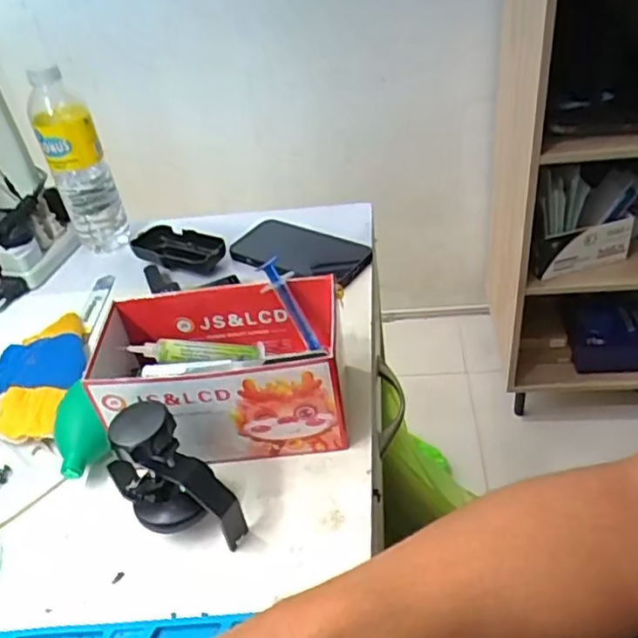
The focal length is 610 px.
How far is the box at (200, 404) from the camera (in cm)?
46.3
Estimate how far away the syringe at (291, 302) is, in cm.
46.2
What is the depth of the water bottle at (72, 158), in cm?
67.5
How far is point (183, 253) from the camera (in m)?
0.669
